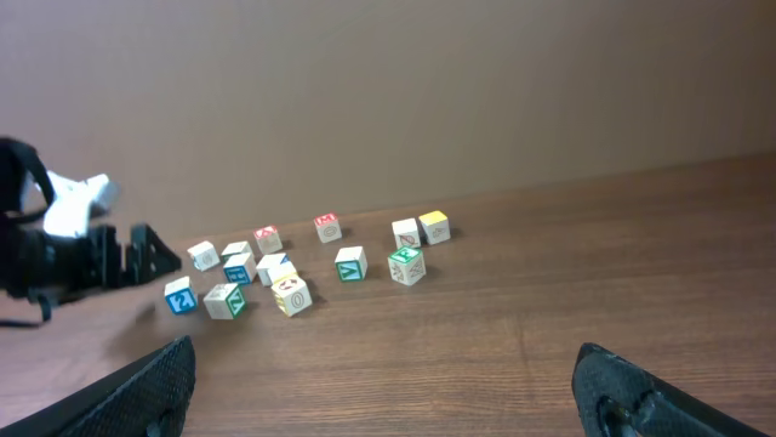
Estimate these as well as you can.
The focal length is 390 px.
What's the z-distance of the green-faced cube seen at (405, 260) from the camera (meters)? about 0.432 meters
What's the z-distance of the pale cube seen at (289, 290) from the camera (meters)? about 0.423 meters
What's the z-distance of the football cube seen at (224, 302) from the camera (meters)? about 0.435 meters
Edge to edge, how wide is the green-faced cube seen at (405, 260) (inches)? about 1.6 inches
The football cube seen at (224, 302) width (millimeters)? about 42 millimeters
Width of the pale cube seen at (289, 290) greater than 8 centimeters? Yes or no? no
